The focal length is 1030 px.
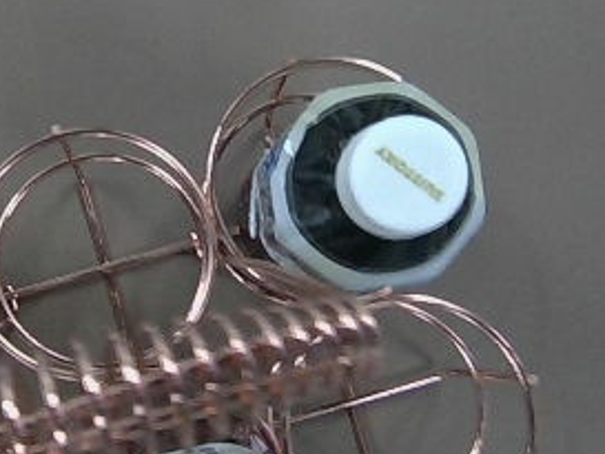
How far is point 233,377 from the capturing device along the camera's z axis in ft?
0.471

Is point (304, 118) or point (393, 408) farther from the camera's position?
point (393, 408)

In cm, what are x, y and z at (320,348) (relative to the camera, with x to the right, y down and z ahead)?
(0.2, 1.7, 14.6)

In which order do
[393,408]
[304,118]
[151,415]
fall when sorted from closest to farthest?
[151,415], [304,118], [393,408]

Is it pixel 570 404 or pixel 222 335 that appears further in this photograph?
pixel 570 404

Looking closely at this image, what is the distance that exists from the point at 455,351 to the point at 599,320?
0.218ft

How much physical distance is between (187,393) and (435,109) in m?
0.172

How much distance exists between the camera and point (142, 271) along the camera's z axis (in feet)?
1.496

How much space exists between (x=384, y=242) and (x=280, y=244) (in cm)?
5.0

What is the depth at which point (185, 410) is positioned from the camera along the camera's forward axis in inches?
5.62

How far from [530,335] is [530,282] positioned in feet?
0.077

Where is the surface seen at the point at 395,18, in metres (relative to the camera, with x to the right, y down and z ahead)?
(0.043, -0.096, 0.481)

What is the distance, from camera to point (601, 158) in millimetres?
488

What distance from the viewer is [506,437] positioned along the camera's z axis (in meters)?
0.470

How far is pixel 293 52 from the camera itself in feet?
1.553

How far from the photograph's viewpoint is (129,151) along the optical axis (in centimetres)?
46.0

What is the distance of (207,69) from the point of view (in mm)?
467

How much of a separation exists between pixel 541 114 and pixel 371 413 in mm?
157

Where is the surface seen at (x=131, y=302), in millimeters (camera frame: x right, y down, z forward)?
(-76, 34, 454)

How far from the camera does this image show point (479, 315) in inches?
18.65

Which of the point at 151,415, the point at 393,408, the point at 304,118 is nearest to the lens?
the point at 151,415

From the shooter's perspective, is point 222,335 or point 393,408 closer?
point 222,335

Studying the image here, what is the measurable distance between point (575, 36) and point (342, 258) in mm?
258
